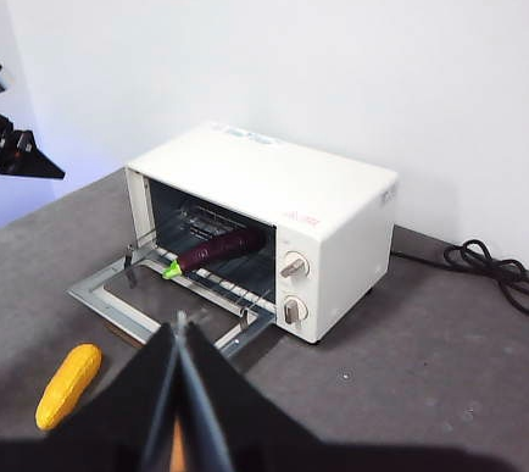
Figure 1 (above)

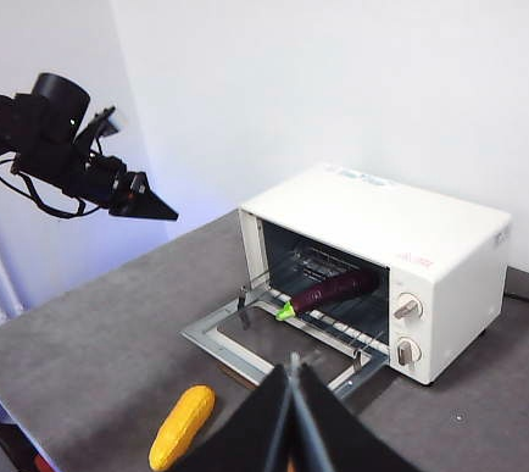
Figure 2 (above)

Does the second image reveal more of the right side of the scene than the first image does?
no
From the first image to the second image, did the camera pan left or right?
left
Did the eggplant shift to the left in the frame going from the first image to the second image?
no
